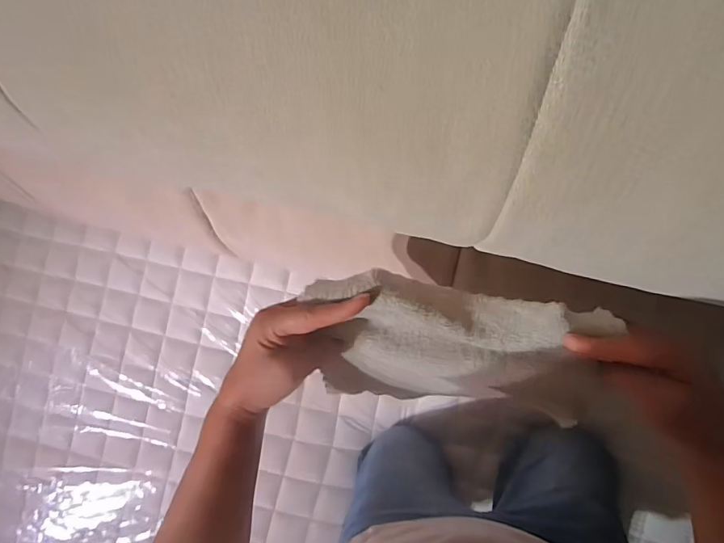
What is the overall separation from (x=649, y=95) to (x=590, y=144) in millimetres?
29

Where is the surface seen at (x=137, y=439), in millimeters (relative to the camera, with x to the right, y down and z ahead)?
(-435, 328, 898)

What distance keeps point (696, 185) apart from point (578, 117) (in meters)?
0.063

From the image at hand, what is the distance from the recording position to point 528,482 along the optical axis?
64.9cm

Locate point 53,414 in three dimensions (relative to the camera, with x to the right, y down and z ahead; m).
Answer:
(-0.608, 0.284, 0.917)

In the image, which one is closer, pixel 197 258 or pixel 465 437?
pixel 465 437

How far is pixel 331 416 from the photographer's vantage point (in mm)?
853

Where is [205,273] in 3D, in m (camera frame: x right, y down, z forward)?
(-0.297, 0.004, 0.876)

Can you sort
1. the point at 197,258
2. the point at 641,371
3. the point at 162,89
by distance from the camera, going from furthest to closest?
the point at 197,258, the point at 162,89, the point at 641,371

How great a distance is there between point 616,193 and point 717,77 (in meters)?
0.060

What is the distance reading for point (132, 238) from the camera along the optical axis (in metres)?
0.919

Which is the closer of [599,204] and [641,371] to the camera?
[599,204]

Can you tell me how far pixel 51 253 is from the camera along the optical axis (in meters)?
0.930

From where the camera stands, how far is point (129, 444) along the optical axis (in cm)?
89.7

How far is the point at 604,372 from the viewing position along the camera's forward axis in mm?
347

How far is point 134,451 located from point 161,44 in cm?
78.7

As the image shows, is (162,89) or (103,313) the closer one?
(162,89)

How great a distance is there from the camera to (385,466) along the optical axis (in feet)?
2.278

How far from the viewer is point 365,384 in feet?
1.589

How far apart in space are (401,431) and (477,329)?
52.3 centimetres

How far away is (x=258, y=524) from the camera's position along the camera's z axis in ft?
2.785

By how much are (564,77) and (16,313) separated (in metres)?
1.073

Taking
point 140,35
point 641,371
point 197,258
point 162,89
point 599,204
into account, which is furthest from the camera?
point 197,258
